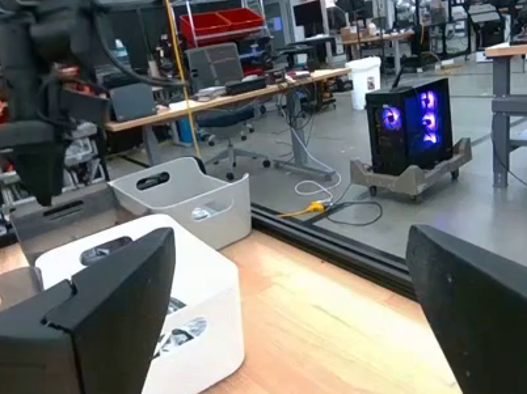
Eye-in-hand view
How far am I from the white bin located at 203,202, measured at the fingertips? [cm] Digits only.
39.9
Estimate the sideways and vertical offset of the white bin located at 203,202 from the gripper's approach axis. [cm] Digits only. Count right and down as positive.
(-6.2, 15.8)
